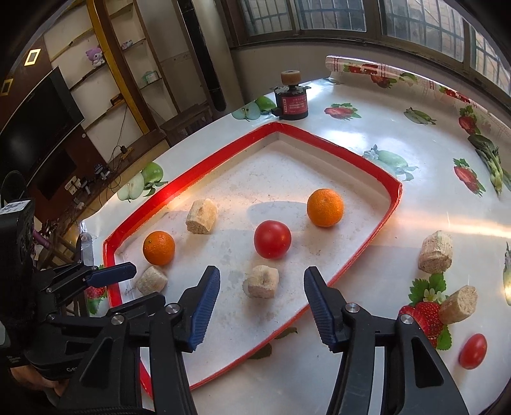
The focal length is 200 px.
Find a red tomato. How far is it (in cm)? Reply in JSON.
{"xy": [272, 235], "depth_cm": 15.7}
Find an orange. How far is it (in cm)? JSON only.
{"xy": [325, 205], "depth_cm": 16.2}
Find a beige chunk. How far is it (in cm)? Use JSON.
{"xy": [201, 218], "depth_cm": 18.8}
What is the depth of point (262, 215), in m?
0.20
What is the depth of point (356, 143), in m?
0.25
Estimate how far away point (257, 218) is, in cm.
20.4
